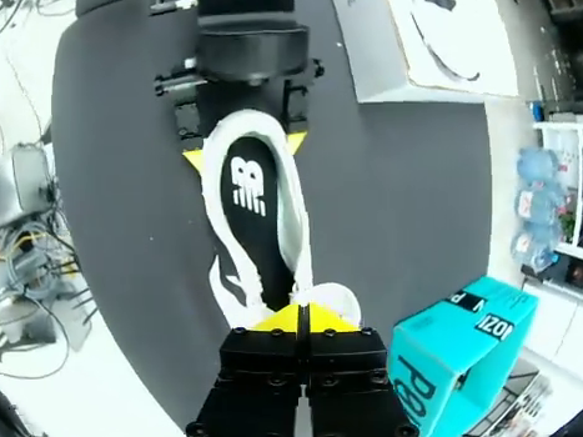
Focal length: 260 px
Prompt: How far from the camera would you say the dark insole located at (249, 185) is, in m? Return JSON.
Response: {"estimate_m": 0.255}

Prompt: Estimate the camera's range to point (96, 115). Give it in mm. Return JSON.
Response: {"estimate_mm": 227}

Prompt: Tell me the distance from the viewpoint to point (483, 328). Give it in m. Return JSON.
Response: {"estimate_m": 0.323}

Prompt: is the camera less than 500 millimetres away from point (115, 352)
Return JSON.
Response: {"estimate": false}

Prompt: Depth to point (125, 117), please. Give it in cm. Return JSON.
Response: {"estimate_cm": 23.9}

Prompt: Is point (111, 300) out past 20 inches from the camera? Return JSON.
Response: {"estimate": false}

